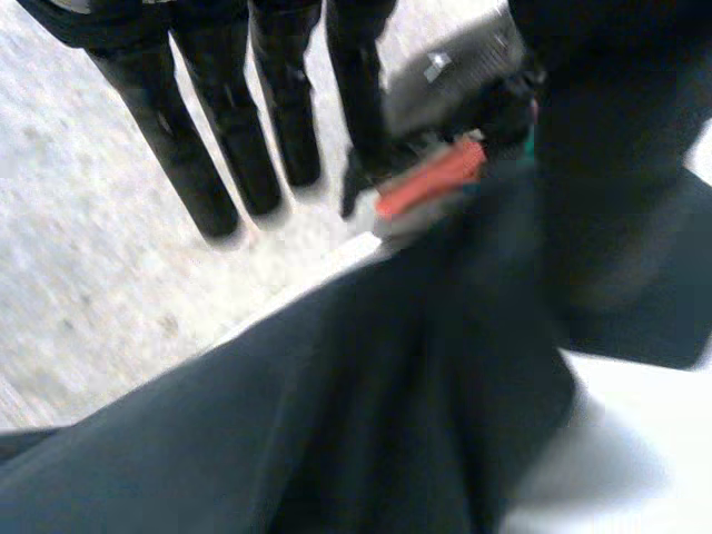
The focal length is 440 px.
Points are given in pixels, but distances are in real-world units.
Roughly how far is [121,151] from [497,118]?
24.77 inches

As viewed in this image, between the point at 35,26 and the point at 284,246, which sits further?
the point at 284,246

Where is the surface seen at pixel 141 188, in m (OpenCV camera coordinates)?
(-0.343, -0.131, 0.693)

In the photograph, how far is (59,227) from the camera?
23.99 inches

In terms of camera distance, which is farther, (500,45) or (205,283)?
(205,283)

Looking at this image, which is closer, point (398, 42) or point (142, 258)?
point (142, 258)

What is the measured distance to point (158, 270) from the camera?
2.264 feet

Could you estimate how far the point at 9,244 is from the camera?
1.865 ft

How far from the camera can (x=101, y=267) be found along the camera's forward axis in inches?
25.11

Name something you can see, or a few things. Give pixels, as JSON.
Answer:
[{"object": "cloth", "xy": [333, 422]}]

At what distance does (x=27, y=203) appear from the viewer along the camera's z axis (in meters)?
0.589

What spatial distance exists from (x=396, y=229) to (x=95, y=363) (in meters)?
0.468

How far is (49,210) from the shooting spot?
60.5 centimetres

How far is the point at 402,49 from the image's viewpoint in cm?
122.7

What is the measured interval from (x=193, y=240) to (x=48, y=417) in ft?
1.060

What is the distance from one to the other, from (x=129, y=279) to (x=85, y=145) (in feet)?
0.694

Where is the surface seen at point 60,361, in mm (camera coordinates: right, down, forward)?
(-401, 122, 586)

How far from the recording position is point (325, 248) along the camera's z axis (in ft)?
3.044
